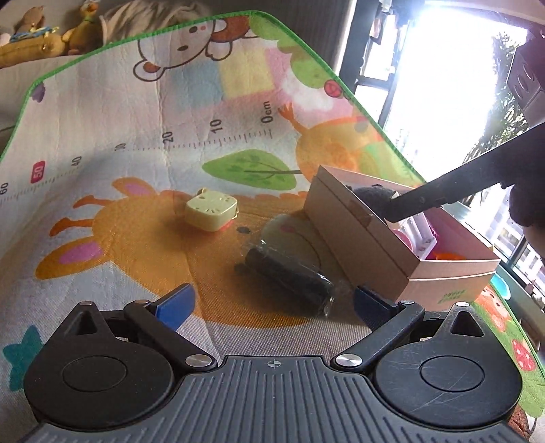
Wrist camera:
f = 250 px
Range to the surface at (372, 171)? 50.9 centimetres
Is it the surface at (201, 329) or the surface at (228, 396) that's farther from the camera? the surface at (201, 329)
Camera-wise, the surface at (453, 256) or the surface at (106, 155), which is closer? the surface at (453, 256)
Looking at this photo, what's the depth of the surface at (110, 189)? 24.1 centimetres
